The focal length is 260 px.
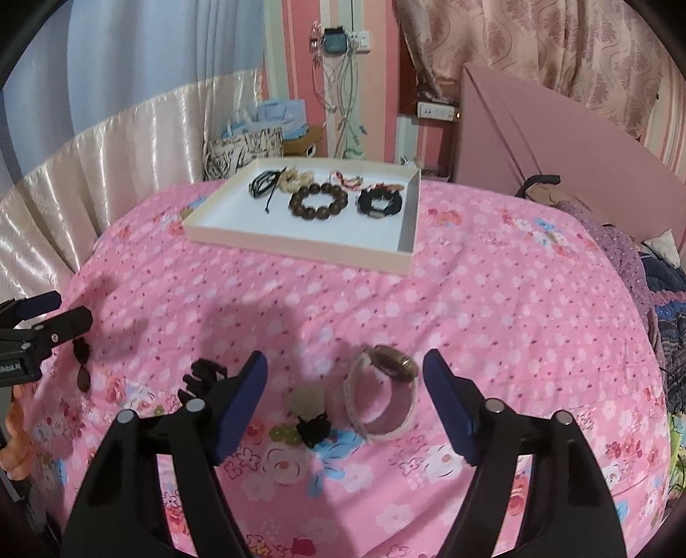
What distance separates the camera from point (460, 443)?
6.3 cm

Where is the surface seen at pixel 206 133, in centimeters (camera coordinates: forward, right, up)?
(61.0, -40.0, 43.3)

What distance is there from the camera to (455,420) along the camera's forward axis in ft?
0.230

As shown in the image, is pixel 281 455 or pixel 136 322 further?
pixel 136 322

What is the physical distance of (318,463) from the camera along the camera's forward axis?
163 millimetres

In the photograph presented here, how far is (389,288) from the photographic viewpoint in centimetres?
28.4

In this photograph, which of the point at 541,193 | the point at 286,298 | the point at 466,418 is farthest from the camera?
the point at 541,193

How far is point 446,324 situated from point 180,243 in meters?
0.380

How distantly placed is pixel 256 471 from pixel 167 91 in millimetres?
735

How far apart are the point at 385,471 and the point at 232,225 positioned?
37.4 centimetres

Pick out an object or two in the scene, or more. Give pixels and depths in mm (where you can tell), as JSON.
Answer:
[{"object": "black clip", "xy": [313, 431], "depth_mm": 171}, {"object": "black bracelet", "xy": [379, 201]}, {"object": "pink floral bedspread", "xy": [493, 322], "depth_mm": 242}, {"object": "watch", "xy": [392, 365], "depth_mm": 195}, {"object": "pink headboard", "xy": [557, 150]}, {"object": "black cord", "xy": [263, 182]}]

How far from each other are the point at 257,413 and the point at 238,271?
18.0 centimetres

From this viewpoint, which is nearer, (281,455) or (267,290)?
(281,455)

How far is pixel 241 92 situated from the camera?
84.2 cm

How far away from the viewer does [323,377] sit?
0.707ft

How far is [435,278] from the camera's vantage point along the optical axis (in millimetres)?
289

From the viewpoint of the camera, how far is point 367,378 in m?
0.214

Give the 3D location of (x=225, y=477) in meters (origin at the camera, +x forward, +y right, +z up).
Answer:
(0.149, -0.092, -0.153)
